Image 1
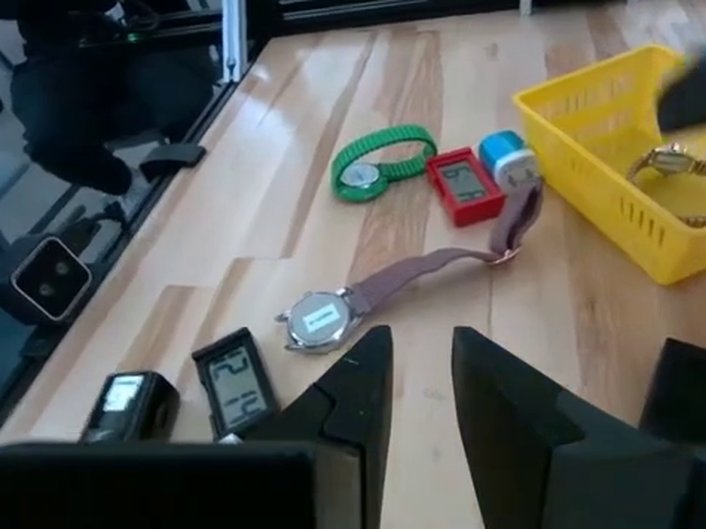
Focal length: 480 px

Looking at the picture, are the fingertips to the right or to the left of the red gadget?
left
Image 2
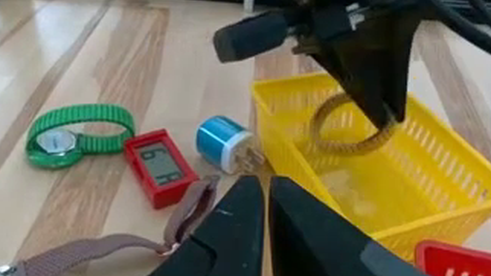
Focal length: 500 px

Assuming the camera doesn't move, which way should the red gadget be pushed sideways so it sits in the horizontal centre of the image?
right
